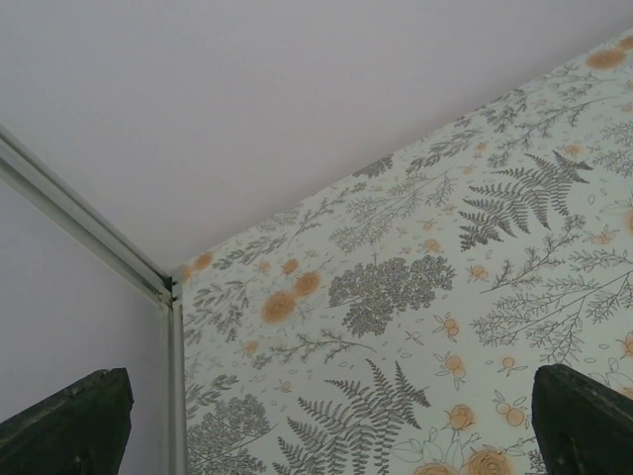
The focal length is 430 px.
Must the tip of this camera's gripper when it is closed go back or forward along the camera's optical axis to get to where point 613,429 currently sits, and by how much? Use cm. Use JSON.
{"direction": "back", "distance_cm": 2.8}

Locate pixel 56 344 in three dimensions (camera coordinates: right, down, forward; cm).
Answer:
(-24.8, 10.2, 40.8)

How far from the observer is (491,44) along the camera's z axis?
51.7 cm

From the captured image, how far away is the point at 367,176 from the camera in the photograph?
0.555 meters

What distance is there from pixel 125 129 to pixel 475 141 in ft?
1.340

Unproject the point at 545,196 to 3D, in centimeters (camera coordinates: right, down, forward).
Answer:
(22.9, -4.1, 42.4)

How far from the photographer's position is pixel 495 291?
382mm

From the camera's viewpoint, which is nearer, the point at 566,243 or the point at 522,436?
the point at 522,436

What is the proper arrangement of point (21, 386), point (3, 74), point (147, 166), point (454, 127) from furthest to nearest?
point (454, 127) → point (147, 166) → point (3, 74) → point (21, 386)

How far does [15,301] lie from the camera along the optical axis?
1.274 feet

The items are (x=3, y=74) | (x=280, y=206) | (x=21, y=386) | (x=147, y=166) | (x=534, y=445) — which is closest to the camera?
(x=534, y=445)

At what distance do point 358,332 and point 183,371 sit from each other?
21.1 centimetres

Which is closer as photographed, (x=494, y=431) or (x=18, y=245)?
(x=494, y=431)

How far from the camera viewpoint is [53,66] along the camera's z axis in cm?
42.3

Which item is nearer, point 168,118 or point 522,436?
point 522,436

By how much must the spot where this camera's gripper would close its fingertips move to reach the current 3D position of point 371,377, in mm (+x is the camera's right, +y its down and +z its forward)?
(46, 89, 282)

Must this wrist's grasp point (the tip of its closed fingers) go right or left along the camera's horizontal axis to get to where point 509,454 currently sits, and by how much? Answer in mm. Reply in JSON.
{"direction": "right", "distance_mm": 133}

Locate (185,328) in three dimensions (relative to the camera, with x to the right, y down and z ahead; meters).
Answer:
(-0.156, 0.108, 0.511)

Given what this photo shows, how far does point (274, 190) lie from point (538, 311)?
0.348m

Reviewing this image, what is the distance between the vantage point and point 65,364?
1.334ft

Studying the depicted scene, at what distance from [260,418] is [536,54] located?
540 mm

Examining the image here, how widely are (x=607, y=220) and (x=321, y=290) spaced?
280 mm

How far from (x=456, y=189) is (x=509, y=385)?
0.740 ft

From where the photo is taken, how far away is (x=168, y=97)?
0.468 m

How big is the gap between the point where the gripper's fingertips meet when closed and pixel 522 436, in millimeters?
274

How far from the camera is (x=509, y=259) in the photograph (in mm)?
396

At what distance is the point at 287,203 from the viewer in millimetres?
590
